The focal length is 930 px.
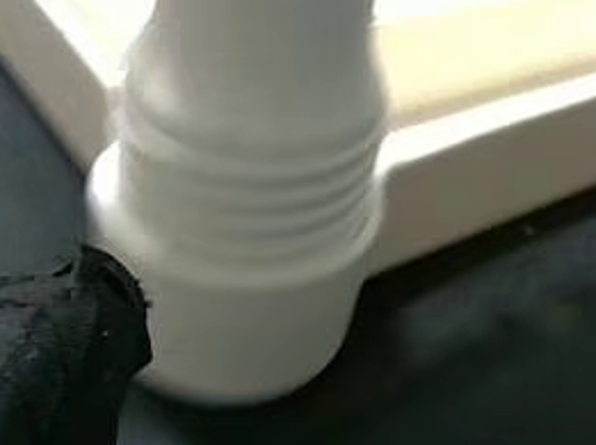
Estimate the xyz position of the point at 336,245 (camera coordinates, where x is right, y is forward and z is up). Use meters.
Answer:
(0.007, 0.169, -0.004)

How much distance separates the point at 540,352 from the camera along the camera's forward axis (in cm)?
20.5

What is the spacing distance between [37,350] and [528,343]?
0.148m

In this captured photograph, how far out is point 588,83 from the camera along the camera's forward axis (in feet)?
0.747

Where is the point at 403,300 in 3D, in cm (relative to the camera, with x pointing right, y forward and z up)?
(2.4, 21.2, -1.8)

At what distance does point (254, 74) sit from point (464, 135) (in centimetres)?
7.6

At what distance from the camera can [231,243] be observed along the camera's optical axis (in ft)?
0.524

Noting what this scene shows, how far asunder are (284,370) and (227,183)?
0.046 meters

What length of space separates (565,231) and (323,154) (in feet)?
0.365

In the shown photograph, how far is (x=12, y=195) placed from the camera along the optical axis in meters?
0.223

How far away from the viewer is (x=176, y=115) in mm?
148

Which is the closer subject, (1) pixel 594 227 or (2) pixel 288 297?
(2) pixel 288 297

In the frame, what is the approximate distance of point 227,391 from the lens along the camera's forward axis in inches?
6.96

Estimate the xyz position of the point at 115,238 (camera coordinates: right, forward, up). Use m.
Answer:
(-0.032, 0.168, -0.003)

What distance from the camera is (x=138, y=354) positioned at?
0.337 ft

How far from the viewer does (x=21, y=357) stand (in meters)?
0.077

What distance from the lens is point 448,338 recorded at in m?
0.204

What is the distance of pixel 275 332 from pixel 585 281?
0.093m
